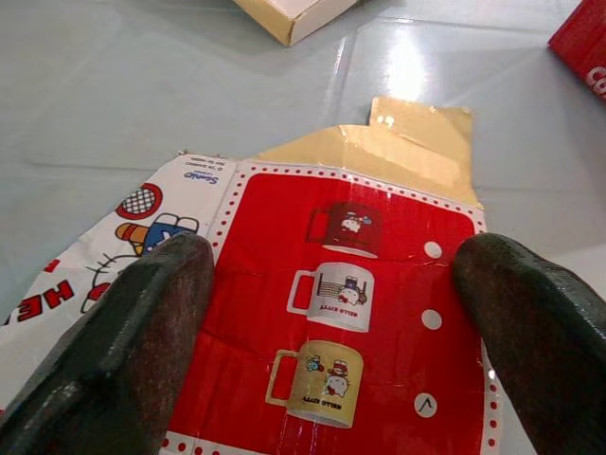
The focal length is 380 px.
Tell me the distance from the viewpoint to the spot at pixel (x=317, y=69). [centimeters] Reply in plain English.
It's 17.6 cm away.

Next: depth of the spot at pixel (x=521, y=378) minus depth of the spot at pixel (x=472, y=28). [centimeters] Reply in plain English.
-13.5 cm, approximately.

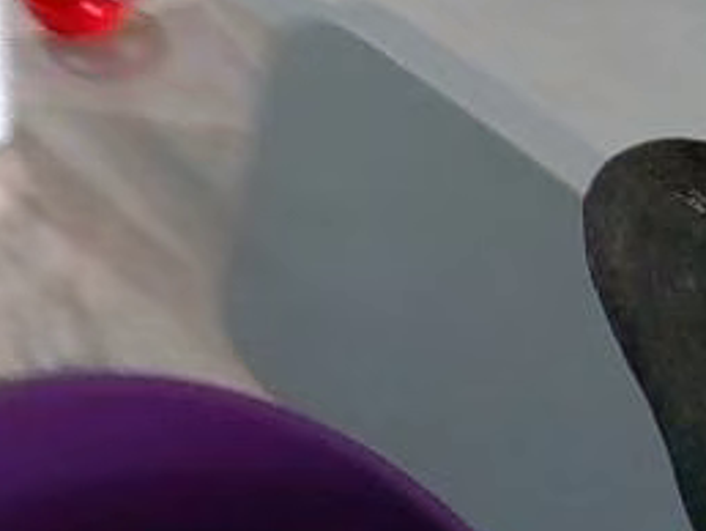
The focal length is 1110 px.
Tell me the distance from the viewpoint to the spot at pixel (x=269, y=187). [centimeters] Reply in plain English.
It's 48.3 cm away.

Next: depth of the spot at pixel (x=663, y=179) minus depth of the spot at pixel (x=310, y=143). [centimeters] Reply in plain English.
-35.8 cm, approximately.

